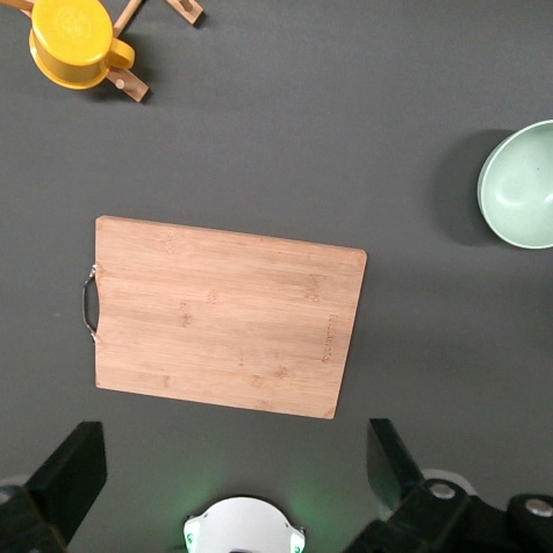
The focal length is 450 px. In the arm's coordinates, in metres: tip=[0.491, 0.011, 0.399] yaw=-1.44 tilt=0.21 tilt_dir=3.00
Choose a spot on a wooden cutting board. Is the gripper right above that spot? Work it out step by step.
Wooden cutting board: pixel (217, 317)
Spot straight below the gripper: (275, 235)
Offset right in the picture ≈ -0.075 m
Offset up in the picture ≈ -0.103 m
Picture right, in the arm's axes = (cos(yaw), sin(yaw)) = (cos(-1.44), sin(-1.44)) = (0.130, -0.991)
Picture up, in the arm's axes = (-sin(yaw), cos(yaw)) = (0.991, 0.130)
Move = offset right * picture right + offset up * picture up = -0.075 * (0.130, -0.991) + (-0.103) * (0.991, 0.130) = (-0.112, 0.061) m
New position = tip + move = (0.491, 0.011) + (-0.112, 0.061) = (0.379, 0.072) m
Length of the move = sqrt((-0.112)^2 + 0.061^2) = 0.128 m
Lined up (within 0.02 m)? 0.128 >= 0.02, so no
